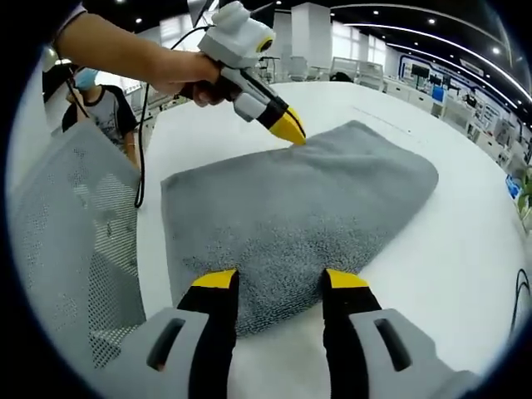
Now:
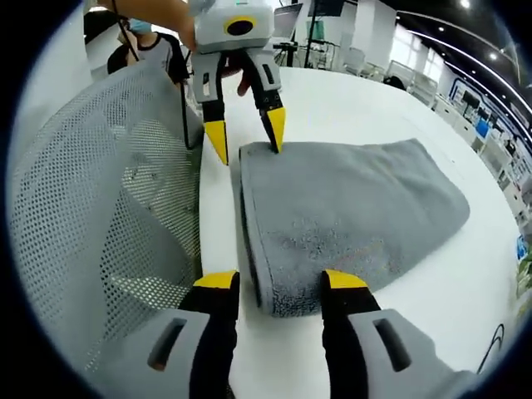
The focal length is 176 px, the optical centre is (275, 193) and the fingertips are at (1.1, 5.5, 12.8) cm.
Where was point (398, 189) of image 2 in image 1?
[341, 174]
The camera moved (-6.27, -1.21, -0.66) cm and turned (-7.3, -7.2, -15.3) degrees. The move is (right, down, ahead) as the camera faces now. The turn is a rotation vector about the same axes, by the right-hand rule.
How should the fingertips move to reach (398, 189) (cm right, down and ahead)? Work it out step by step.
Same point in image 1: (341, 174)
Lens distortion: too large to triangulate
Depth by eye: about 18.3 cm
Right of the camera: about 15.6 cm
Down from the camera: about -0.5 cm
From the fingertips = (right, down, depth) - fingertips = (15.6, -0.5, 18.3) - (1.1, 5.5, 12.8) = (14.5, -6.0, 5.5) cm
Would the fingertips close on that exact spot? no
